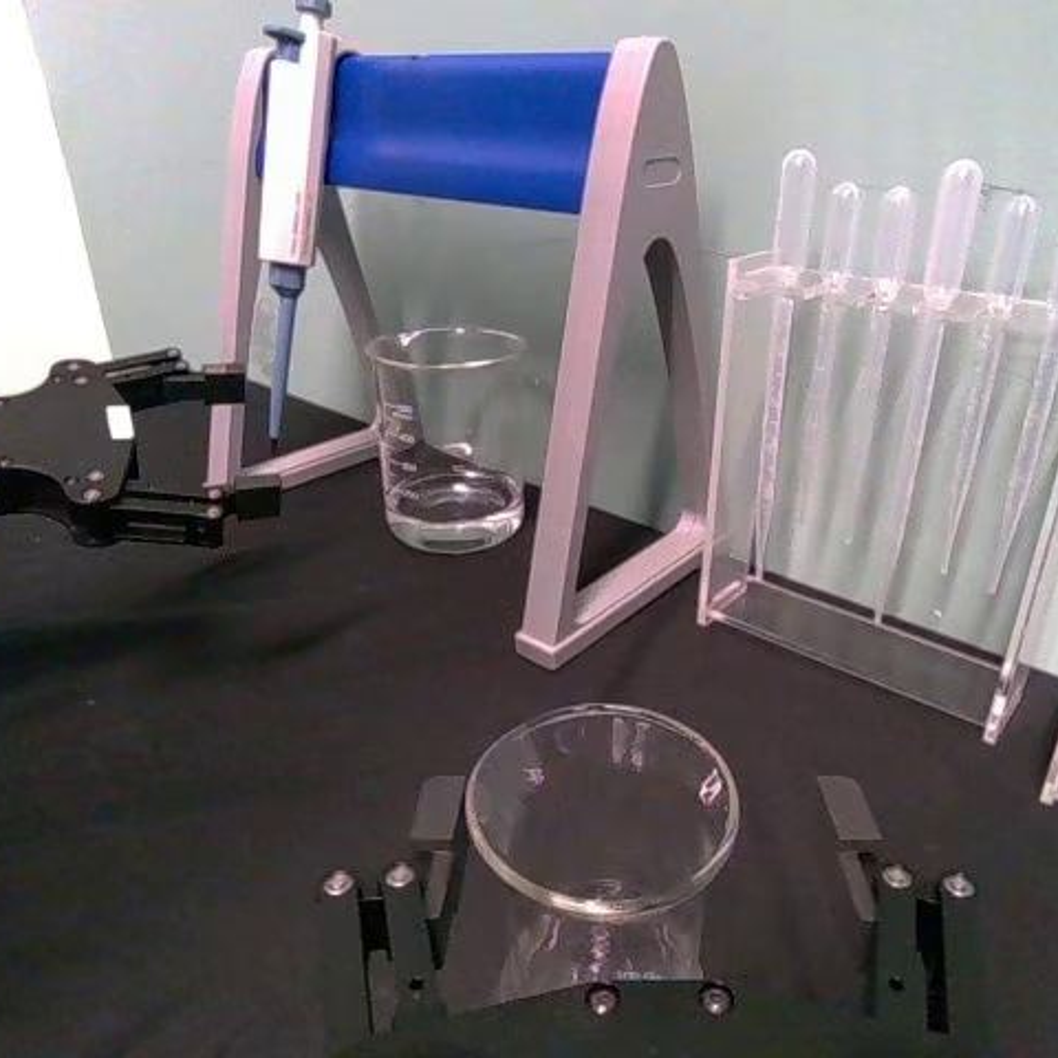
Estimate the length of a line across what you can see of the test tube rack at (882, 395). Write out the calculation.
Actual span ≈ 22.9 cm
Edge pixels: (826, 662), (962, 162)
Apparent span = √((962 - 826)² + (662 - 162)²) = 518 px
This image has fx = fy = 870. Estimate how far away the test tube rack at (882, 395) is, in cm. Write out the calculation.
Depth = focal length × actual span / apparent span = 870 × 22.9 / 518 = 38.5 cm
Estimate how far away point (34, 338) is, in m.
0.952
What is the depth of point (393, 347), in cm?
52.5
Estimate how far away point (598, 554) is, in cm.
52.7
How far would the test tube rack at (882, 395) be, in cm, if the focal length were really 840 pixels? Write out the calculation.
Depth = focal length × actual span / apparent span = 840 × 22.9 / 518 = 37.1 cm
